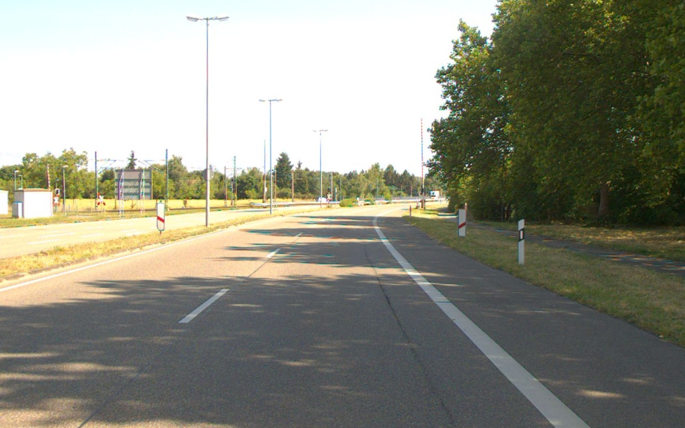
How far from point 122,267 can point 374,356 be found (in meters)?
12.3

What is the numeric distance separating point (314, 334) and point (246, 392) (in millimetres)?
2991

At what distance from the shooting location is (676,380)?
7478 millimetres

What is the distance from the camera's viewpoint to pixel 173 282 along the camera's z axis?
15.9 meters

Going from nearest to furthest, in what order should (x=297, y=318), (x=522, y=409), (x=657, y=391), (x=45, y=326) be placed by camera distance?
(x=522, y=409), (x=657, y=391), (x=45, y=326), (x=297, y=318)

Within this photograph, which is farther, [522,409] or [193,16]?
[193,16]

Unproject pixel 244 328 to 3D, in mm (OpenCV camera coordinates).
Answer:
(-1163, 1300, 10157)

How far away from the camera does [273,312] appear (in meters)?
11.8

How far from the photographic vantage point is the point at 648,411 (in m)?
6.42

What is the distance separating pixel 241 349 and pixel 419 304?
439cm

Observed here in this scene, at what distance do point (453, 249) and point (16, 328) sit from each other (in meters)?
18.6

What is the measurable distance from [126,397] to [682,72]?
18.5 metres

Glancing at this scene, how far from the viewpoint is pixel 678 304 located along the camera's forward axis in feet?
41.0

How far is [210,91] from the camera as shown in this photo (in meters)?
43.2

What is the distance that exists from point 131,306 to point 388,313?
3.74 meters

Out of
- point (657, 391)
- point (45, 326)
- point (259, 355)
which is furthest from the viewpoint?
point (45, 326)

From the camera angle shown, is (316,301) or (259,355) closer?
(259,355)

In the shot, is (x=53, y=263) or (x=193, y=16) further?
(x=193, y=16)

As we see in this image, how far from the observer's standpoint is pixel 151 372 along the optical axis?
7.62 metres

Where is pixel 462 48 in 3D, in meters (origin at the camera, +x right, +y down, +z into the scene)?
(9.24, -12.11, 65.34)

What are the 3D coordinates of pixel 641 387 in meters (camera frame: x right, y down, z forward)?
(2.50, 1.38, 7.16)

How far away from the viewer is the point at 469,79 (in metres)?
63.7

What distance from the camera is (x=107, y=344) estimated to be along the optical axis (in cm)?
908
